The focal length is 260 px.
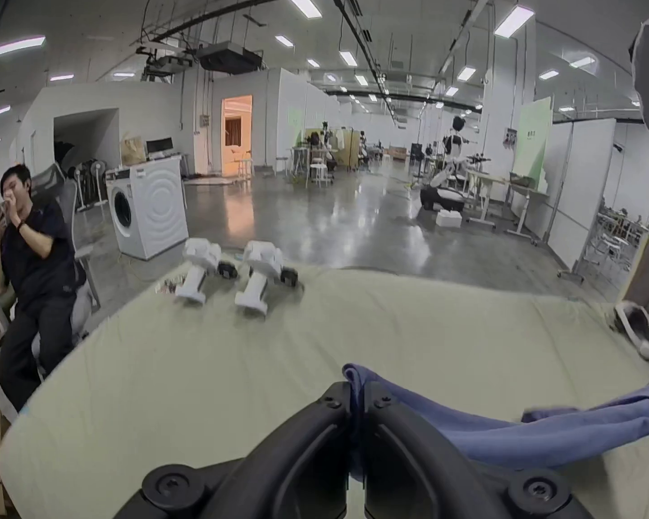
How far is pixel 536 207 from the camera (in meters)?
2.970

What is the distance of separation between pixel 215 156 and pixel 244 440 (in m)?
7.628

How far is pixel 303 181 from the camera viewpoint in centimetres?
560.3

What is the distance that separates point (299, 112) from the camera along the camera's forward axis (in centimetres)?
641.9

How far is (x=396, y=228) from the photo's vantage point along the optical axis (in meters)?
2.976

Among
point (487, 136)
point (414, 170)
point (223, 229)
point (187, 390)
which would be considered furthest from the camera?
point (414, 170)

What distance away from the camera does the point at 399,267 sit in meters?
2.059

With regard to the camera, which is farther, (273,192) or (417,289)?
(273,192)

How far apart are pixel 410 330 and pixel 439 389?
19.0 cm

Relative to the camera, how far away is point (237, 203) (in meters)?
4.020

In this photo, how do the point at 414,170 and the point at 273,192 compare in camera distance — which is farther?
the point at 414,170

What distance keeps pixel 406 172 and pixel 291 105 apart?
11.775 feet

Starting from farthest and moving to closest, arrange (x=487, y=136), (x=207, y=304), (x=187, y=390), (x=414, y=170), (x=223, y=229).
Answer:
1. (x=414, y=170)
2. (x=487, y=136)
3. (x=223, y=229)
4. (x=207, y=304)
5. (x=187, y=390)

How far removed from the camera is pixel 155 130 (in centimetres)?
525.3

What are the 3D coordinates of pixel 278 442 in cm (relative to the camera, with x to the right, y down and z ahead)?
(-1.5, 5.4, 6.3)

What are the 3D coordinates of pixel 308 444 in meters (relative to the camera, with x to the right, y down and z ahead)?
(-0.006, 0.055, 0.064)

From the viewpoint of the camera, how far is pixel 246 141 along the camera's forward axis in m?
6.539

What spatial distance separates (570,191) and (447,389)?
3.337m

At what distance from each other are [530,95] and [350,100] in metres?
4.620

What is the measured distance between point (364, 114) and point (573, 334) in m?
7.109

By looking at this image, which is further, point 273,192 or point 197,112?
point 197,112

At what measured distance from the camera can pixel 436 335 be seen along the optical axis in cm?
58.8

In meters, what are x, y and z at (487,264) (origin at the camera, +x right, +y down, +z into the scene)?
(1.559, 0.033, 2.127)
